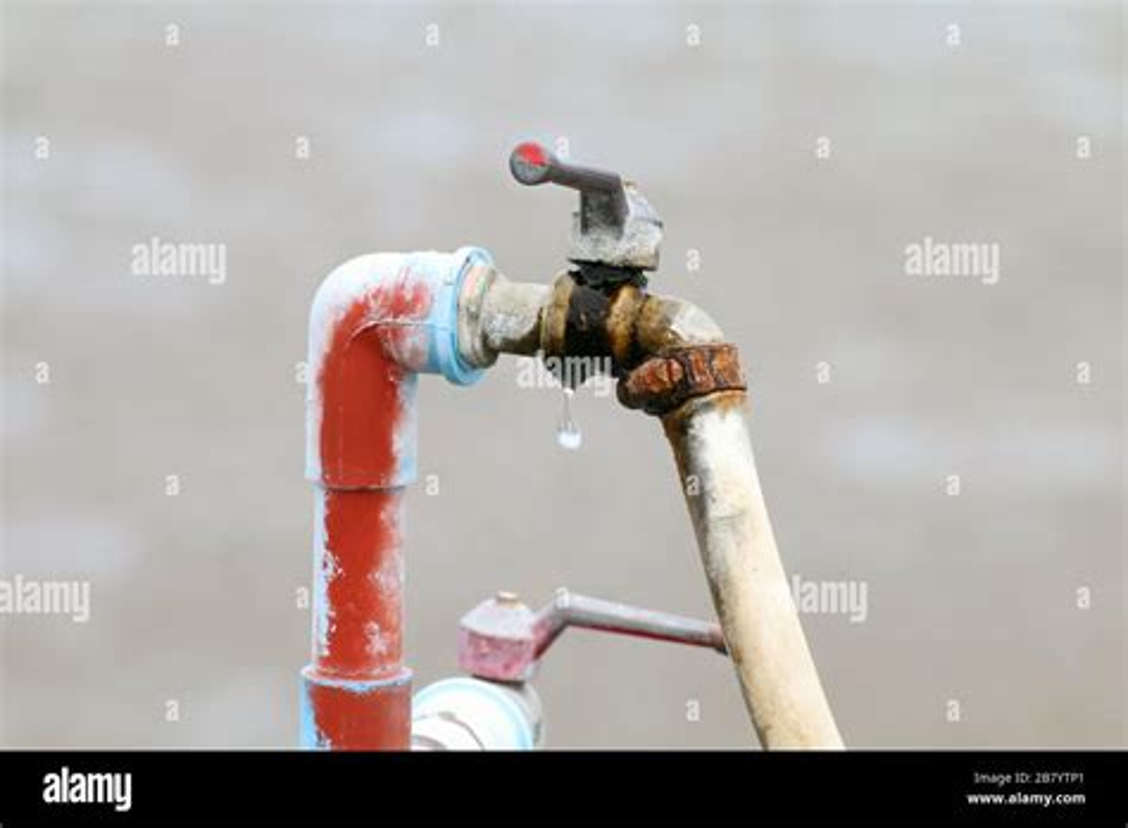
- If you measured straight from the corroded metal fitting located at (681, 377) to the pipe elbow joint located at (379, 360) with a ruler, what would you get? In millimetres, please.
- Roughly 84 mm
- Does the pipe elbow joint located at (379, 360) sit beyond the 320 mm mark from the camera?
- Yes
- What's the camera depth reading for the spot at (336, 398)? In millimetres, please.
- Roughly 648 mm
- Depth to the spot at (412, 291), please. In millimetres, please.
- Roughly 642 mm
